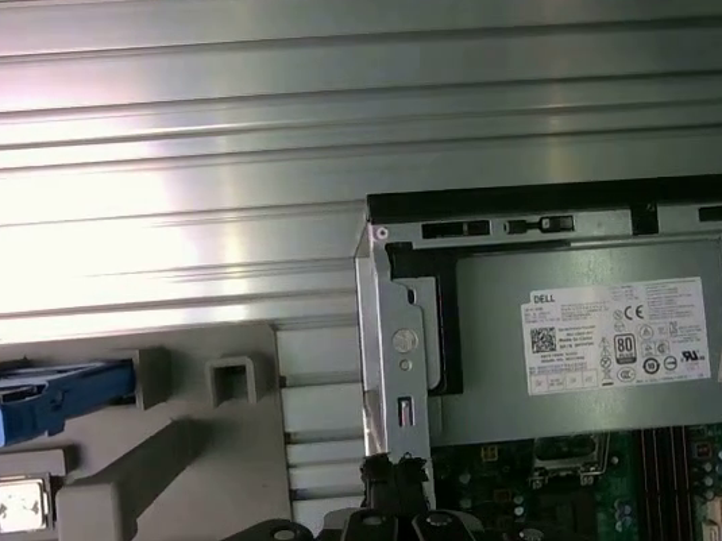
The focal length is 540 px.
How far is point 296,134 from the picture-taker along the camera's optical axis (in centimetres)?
38.0

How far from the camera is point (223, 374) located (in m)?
0.34

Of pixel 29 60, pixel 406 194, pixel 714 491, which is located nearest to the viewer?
pixel 406 194

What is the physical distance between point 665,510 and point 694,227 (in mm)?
236

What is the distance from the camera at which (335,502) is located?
1.192ft

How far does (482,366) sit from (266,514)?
221 mm

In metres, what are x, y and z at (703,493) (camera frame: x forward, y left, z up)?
(0.350, -0.229, -0.149)

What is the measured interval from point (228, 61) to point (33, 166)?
0.513 feet

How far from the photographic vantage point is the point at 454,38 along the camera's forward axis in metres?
0.39

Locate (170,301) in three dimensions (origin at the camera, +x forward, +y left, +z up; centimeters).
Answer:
(36.9, 13.2, -2.2)

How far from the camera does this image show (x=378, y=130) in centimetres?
38.2

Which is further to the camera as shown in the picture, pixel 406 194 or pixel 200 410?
pixel 200 410

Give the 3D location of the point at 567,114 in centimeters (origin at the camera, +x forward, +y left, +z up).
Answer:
(38.7, -14.8, 11.2)

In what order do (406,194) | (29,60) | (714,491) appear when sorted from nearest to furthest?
(406,194), (714,491), (29,60)

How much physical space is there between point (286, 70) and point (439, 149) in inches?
4.78

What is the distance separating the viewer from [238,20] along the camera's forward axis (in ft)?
1.26

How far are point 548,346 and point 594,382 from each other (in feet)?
0.08

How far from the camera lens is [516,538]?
0.339 ft

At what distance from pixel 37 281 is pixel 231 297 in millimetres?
136

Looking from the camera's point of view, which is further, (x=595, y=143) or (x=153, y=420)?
(x=595, y=143)

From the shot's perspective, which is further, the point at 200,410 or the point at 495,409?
the point at 200,410

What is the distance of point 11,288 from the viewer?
366 mm

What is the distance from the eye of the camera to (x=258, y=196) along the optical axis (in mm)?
376
